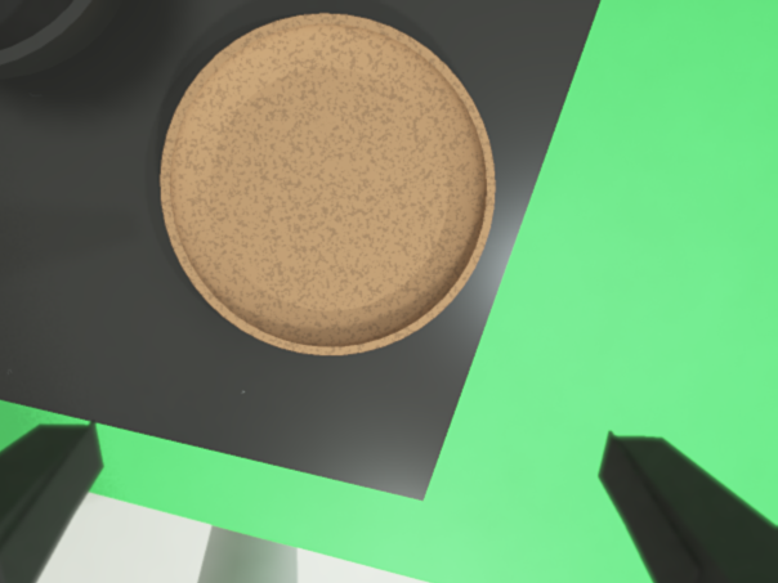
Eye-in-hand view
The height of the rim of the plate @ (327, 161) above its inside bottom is 1 cm.
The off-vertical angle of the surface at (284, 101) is 90°.
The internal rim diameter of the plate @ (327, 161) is 13 cm.
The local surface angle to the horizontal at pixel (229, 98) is 21°.
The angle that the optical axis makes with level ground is 77°.
